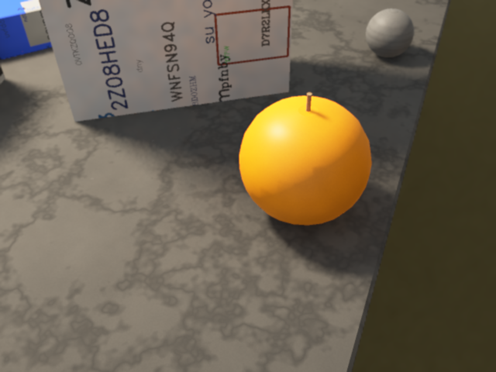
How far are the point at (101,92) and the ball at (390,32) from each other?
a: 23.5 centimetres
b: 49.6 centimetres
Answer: a
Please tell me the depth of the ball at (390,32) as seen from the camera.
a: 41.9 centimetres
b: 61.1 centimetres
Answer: a
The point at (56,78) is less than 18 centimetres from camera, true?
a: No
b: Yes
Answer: a
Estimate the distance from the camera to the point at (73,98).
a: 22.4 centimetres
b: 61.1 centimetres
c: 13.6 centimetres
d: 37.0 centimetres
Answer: d
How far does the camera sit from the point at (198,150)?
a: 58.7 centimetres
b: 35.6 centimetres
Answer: b
